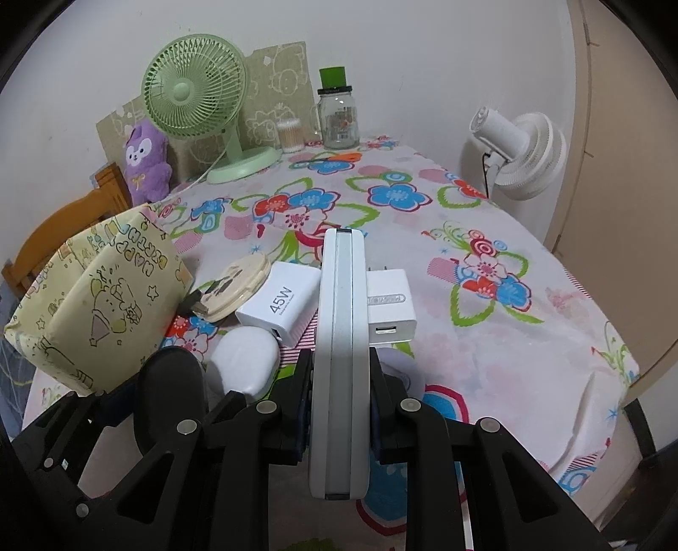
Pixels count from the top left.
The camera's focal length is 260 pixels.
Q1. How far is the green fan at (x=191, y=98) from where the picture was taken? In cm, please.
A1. ~29.3cm

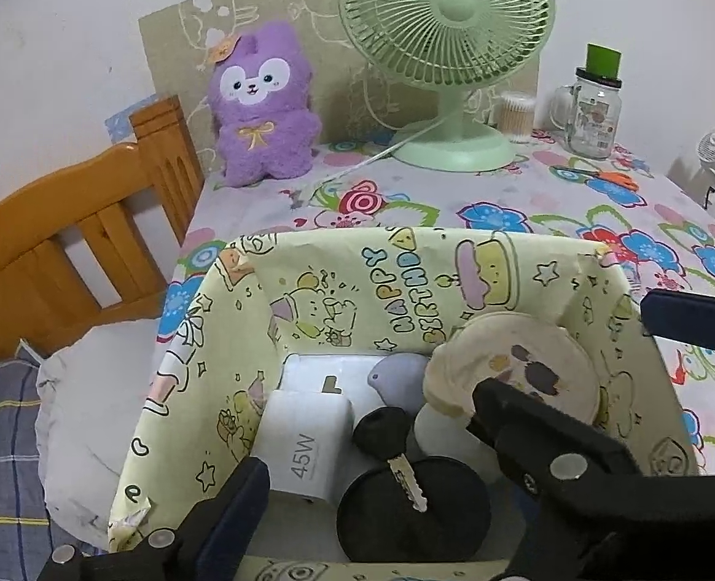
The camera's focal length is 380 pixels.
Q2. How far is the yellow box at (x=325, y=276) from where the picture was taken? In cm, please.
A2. ~19.2cm

